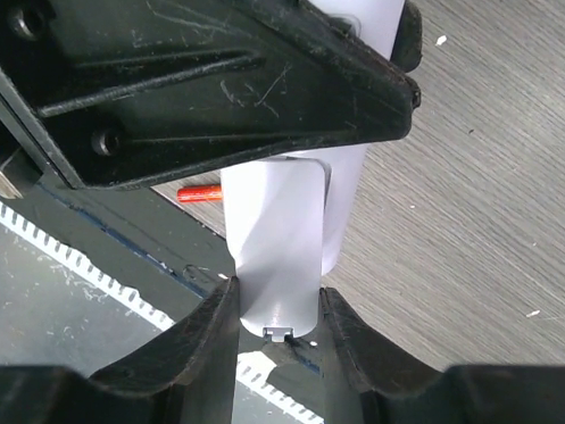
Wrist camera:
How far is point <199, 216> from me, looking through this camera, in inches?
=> ~13.0 in
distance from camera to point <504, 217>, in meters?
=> ~0.264 m
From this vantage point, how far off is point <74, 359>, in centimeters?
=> ~46.0 cm
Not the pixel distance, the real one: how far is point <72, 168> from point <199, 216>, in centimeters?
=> ~22.7 cm
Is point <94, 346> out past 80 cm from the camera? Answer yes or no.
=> No
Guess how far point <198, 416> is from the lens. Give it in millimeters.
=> ~68 mm
